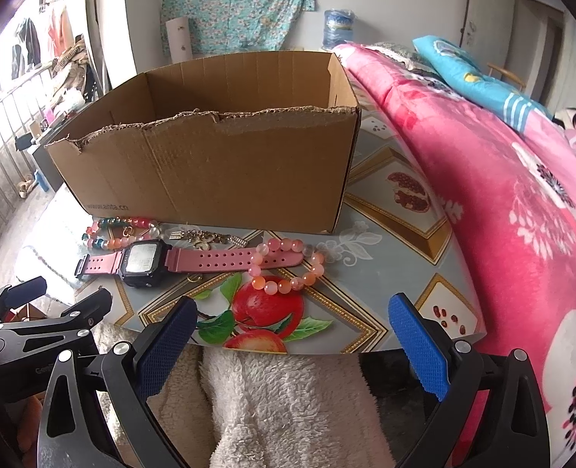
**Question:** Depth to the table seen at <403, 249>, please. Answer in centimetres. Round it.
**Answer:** Approx. 19 cm.

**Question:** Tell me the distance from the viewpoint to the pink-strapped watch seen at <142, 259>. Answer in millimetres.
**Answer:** Approx. 172 mm.

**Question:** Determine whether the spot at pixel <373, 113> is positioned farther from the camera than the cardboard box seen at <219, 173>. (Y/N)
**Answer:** Y.

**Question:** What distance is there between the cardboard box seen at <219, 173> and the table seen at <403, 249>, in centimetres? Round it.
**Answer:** Approx. 16 cm.

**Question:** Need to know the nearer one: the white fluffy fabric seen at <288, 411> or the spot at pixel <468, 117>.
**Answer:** The white fluffy fabric seen at <288, 411>.

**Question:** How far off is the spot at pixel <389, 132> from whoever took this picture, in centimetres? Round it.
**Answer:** Approx. 33 cm.

